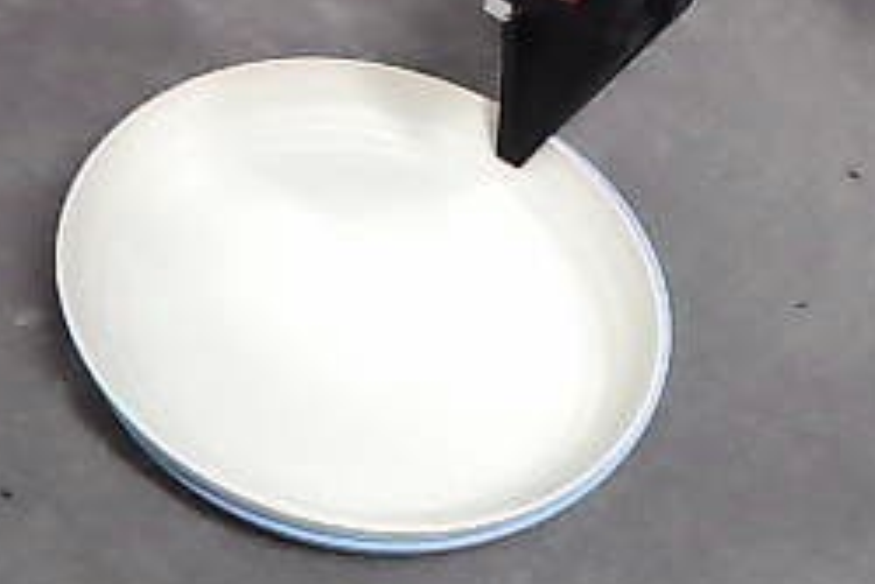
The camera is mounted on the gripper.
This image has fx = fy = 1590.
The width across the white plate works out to 20.7 centimetres.
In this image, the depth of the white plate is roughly 54.7 centimetres.
